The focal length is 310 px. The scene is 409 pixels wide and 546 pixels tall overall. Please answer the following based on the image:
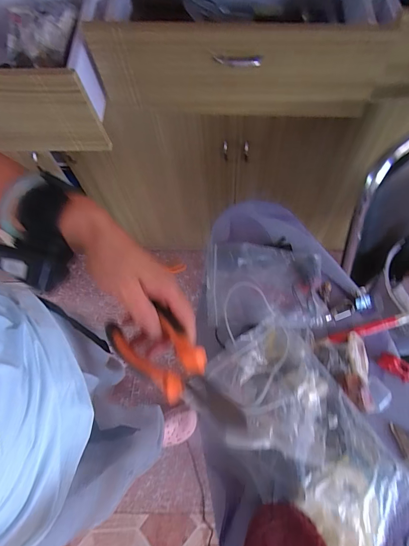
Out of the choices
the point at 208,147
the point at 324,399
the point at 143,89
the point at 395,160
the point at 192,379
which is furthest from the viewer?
the point at 208,147

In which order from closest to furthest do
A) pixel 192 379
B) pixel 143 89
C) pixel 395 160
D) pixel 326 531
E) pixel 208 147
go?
pixel 192 379 < pixel 326 531 < pixel 395 160 < pixel 143 89 < pixel 208 147

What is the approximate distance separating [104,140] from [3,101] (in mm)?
154

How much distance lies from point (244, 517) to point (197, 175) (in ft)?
2.649

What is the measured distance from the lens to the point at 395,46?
47.3 centimetres

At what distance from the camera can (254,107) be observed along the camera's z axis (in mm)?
581

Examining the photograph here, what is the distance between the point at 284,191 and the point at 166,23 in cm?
67.2

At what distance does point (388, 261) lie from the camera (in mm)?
579

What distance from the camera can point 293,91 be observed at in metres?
0.541

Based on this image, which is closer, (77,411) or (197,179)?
(77,411)

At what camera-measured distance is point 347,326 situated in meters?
0.459

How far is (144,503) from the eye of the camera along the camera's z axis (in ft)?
3.278

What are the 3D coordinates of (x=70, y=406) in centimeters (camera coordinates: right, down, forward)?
(-14.1, 14.1, 35.5)

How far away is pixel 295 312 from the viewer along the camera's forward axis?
457mm

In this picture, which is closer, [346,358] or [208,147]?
[346,358]

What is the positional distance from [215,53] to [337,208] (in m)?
0.778

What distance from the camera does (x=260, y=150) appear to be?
0.838 meters

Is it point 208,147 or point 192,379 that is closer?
point 192,379

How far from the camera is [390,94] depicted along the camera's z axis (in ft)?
1.835

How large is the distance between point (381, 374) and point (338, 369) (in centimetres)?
6.3

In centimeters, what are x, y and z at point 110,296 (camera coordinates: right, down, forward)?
(-36.6, 8.9, 128.7)

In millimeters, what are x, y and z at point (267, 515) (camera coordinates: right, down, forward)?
(65, 241, 322)

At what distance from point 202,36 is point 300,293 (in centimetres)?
41.5
